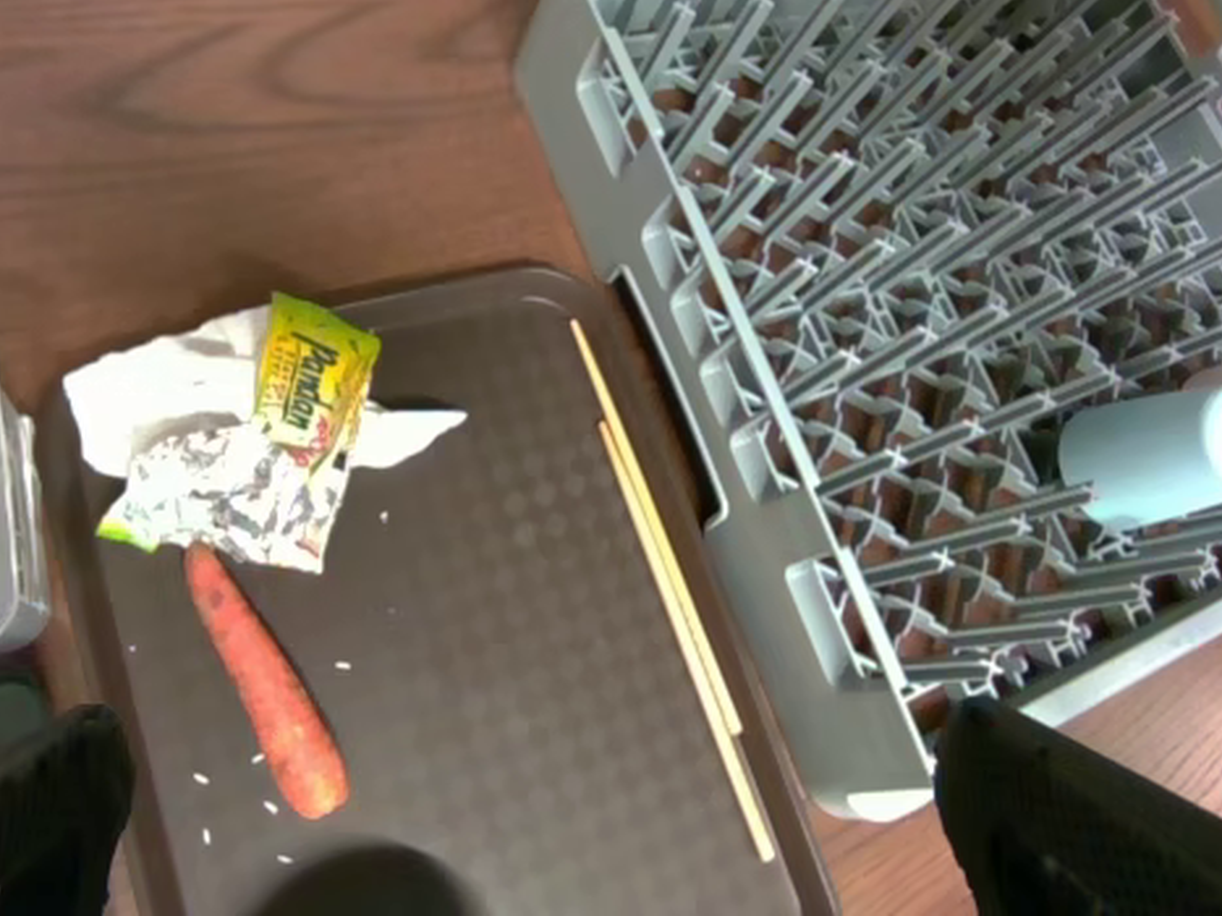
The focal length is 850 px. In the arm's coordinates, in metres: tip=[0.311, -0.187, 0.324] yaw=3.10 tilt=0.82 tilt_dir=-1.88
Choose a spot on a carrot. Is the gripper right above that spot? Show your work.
Carrot: pixel (304, 760)
Going straight down, the gripper lands at: (337, 735)
Gap right in the image ≈ -0.015 m
Gap up in the image ≈ -0.011 m
Image right, in the arm's axes = (cos(yaw), sin(yaw)) = (cos(3.10), sin(3.10)) = (-0.999, 0.042)
Image up, in the arm's axes = (-sin(yaw), cos(yaw)) = (-0.042, -0.999)
Move = gap right × image right + gap up × image up = -0.015 × (-0.999, 0.042) + (-0.011) × (-0.042, -0.999) = (0.015, 0.010) m
Target = tip + move = (0.311, -0.187) + (0.015, 0.010) = (0.326, -0.177) m
Length of the move = √(0.015² + 0.010²) = 0.018 m
Lined up (within 0.02 m)? 0.018 < 0.02, so yes
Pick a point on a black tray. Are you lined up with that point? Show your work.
Black tray: pixel (514, 715)
Going straight down, the gripper lands at: (337, 735)
Gap right in the image ≈ 0.084 m
Gap up in the image ≈ 0.010 m
Image right, in the arm's axes = (cos(yaw), sin(yaw)) = (cos(3.10), sin(3.10)) = (-0.999, 0.042)
Image up, in the arm's axes = (-sin(yaw), cos(yaw)) = (-0.042, -0.999)
Move = gap right × image right + gap up × image up = 0.084 × (-0.999, 0.042) + 0.010 × (-0.042, -0.999) = (-0.084, -0.006) m
Target = tip + move = (0.311, -0.187) + (-0.084, -0.006) = (0.227, -0.193) m
Length of the move = √((-0.084)² + (-0.006)²) = 0.084 m
Lined up (within 0.02 m)? 0.084 ≥ 0.02, so no
